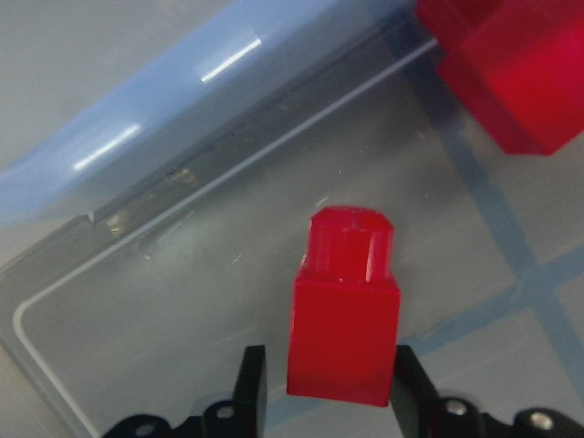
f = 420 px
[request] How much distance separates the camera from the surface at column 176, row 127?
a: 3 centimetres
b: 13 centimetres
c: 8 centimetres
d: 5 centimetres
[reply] b
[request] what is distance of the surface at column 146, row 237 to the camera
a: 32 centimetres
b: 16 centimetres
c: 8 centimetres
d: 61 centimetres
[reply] b
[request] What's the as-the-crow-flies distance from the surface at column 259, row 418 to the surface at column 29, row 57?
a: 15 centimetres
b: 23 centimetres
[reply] a
